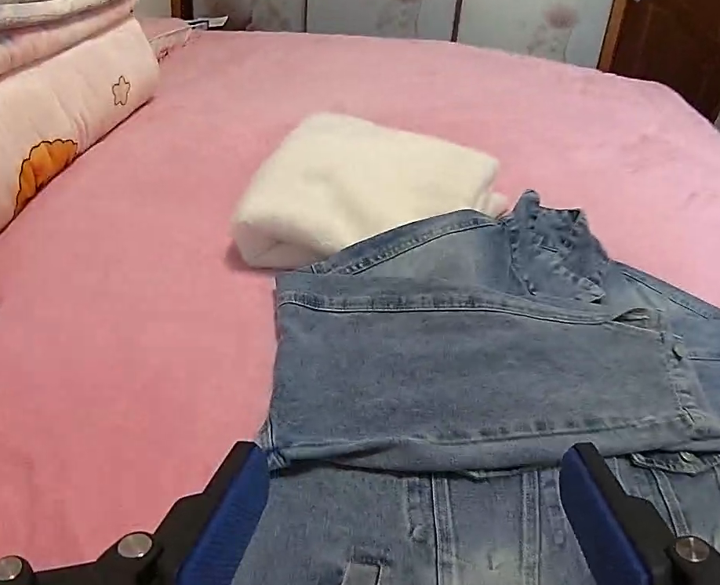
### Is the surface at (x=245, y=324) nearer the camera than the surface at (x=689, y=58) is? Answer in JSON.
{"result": true}

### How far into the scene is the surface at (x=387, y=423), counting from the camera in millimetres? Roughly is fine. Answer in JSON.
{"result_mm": 381}

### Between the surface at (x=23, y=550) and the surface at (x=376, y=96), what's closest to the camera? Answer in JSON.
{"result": "surface at (x=23, y=550)"}

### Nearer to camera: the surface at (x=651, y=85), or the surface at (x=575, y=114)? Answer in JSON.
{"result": "surface at (x=575, y=114)"}

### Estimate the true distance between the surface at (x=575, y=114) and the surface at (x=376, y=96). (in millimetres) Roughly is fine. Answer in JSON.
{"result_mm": 470}

